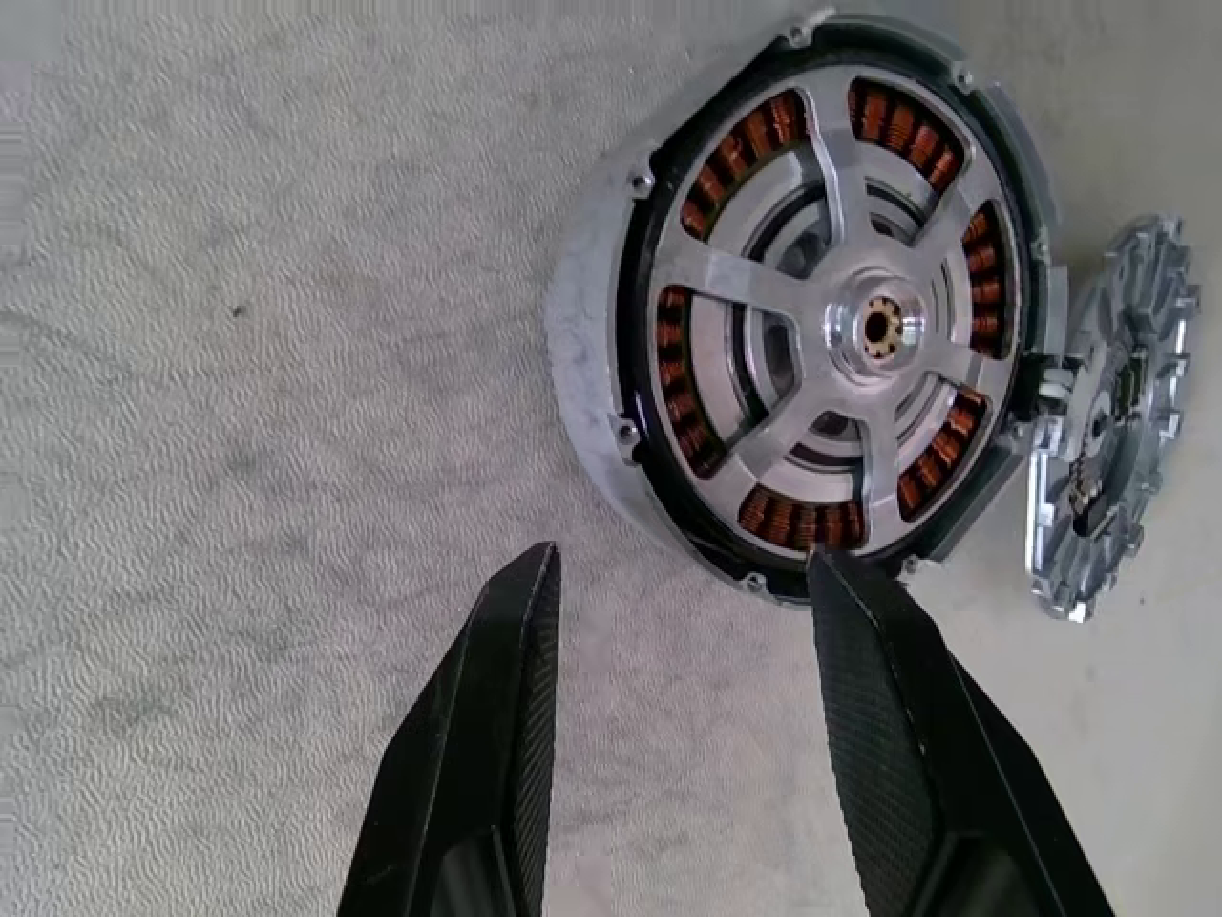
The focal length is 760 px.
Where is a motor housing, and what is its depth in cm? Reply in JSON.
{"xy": [589, 392], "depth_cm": 11.4}
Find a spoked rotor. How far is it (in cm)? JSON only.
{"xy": [841, 325], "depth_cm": 12.3}
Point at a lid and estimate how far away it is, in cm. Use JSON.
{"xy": [1108, 449], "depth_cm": 18.3}
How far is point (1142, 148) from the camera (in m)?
0.193
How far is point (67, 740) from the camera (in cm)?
10.5
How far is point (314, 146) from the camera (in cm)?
10.9
